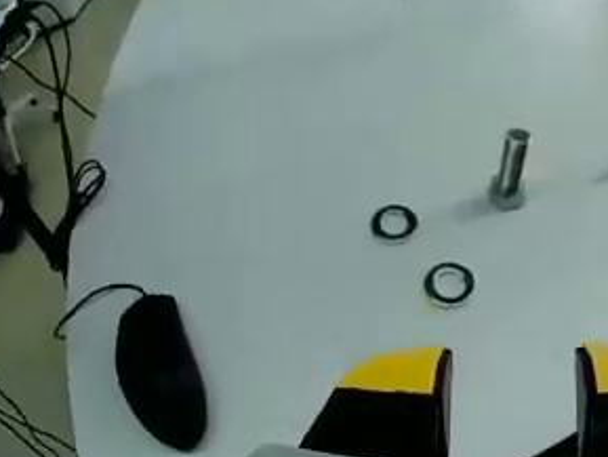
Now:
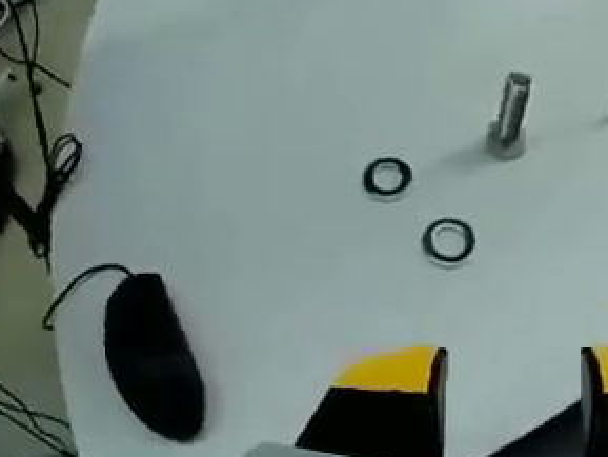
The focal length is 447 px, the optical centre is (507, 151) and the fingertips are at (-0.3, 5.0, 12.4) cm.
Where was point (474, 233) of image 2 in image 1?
[473, 277]
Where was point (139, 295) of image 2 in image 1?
[152, 314]
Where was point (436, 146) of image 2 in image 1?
[440, 196]
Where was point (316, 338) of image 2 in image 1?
[318, 362]
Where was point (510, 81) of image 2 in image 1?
[509, 136]
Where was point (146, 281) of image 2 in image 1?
[159, 301]
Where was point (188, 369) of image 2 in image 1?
[194, 384]
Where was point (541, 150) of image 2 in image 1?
[541, 202]
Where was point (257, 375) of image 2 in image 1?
[261, 394]
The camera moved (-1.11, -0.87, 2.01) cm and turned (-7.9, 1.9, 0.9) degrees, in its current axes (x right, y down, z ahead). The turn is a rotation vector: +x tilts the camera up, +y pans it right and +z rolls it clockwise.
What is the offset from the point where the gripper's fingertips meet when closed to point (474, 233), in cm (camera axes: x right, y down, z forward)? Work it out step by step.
In image 1: (473, 277)
Lens distortion: too large to triangulate
Depth ≈ 30.0 cm
Right of the camera = (x - centre x) * depth / focal length = (474 - 507) * 30.0 / 447 = -2.2 cm
Down from the camera = (y - centre y) * depth / focal length = (233 - 151) * 30.0 / 447 = 5.5 cm
Offset = (right, down, depth) - fingertips = (-2.2, 5.5, 30.0) - (-0.3, 5.0, 12.4) = (-1.9, 0.5, 17.6) cm
Between the fingers? no
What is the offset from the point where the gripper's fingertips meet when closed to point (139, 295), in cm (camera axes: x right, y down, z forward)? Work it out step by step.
In image 1: (152, 314)
Lens distortion: too large to triangulate
Depth ≈ 20.6 cm
Right of the camera ≈ -24.1 cm
Down from the camera ≈ 9.4 cm
Offset = (right, down, depth) - fingertips = (-24.1, 9.4, 20.6) - (-0.3, 5.0, 12.4) = (-23.8, 4.4, 8.2) cm
Between the fingers? no
